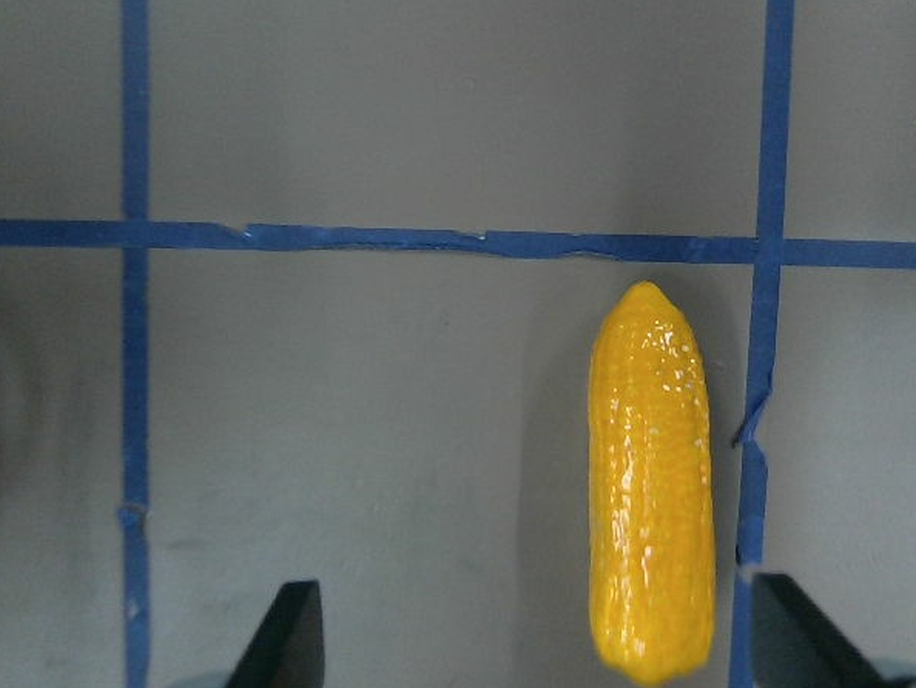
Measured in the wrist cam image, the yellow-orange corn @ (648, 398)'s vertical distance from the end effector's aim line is 3.1 centimeters up.
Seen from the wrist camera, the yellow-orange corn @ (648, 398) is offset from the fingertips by 4.4 centimeters to the right.
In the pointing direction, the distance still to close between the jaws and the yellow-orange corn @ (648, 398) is 8.1 centimeters.
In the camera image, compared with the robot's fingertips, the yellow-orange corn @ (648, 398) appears higher.
